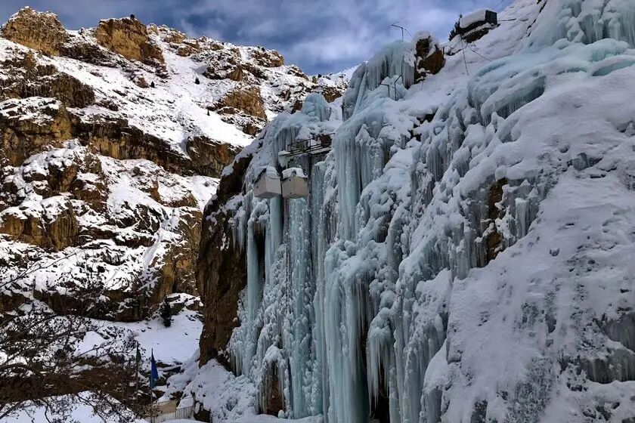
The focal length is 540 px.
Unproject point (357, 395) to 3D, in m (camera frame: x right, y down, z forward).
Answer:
(0.66, 3.05, 8.96)

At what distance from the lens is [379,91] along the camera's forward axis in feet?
40.9

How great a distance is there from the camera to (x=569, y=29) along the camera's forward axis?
6.20m

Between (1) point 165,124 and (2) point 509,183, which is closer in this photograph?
(2) point 509,183

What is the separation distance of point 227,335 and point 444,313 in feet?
45.5

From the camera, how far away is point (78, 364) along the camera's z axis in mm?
5453

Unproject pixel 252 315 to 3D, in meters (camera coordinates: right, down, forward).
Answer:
(-1.99, 3.17, 16.47)

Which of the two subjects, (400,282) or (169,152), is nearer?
(400,282)

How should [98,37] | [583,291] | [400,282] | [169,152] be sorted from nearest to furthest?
1. [583,291]
2. [400,282]
3. [169,152]
4. [98,37]

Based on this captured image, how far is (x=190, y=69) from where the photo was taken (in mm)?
69875

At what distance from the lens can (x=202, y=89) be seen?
64000 millimetres

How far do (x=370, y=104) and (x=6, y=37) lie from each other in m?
55.9

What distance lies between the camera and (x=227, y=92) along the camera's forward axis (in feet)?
207

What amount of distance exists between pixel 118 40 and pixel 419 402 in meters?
68.1

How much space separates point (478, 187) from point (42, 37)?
6247 cm

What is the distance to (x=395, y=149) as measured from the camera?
10375mm

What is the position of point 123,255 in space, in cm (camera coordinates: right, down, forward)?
(-1305, 298, 3641)

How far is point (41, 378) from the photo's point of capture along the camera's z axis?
5223 millimetres

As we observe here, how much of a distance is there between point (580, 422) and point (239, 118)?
2265 inches

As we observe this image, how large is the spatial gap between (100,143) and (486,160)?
1751 inches

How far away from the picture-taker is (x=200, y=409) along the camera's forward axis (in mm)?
17047

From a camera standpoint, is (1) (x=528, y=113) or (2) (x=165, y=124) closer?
(1) (x=528, y=113)

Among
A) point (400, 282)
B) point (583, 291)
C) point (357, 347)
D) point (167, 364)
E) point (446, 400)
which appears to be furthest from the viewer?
point (167, 364)
